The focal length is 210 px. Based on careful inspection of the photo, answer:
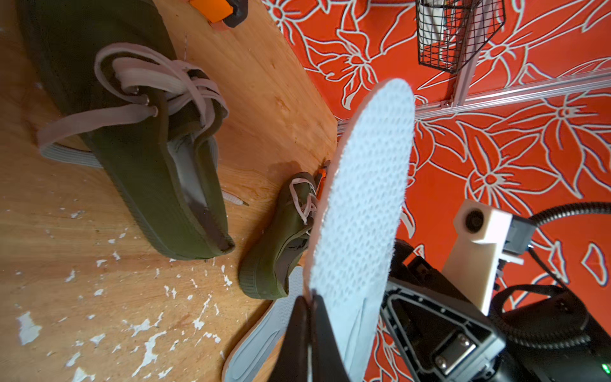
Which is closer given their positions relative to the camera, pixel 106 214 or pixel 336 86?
pixel 106 214

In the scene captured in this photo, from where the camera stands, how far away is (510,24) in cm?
46.1

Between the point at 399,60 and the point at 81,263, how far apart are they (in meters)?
0.69

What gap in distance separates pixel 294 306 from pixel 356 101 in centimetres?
75.0

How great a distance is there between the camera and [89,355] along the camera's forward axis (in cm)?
17.2

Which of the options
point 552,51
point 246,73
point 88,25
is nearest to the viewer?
point 88,25

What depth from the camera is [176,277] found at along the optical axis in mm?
238

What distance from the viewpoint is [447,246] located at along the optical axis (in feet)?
2.09

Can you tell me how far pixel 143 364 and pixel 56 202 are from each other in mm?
158

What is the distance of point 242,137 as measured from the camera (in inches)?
13.63

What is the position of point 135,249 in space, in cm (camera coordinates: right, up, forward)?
(-16.6, -5.8, 20.5)

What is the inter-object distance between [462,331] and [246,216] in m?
0.29

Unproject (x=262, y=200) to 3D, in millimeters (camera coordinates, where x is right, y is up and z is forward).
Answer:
(-84, -25, 381)

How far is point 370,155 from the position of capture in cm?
10.1

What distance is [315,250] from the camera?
0.09 metres

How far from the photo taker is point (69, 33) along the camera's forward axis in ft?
0.48

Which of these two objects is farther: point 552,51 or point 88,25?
point 552,51
